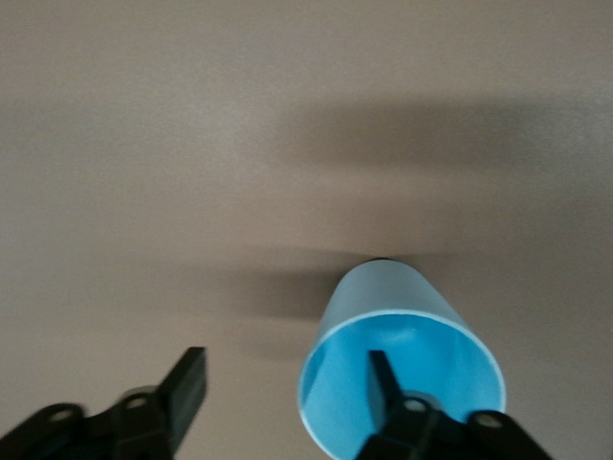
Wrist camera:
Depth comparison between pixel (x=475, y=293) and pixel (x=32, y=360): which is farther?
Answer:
pixel (x=32, y=360)
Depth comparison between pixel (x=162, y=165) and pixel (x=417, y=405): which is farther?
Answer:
pixel (x=162, y=165)
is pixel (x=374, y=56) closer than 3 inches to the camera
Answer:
No.
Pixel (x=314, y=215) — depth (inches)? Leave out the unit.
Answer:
8.2
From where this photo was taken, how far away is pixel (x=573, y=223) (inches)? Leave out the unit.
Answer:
7.6
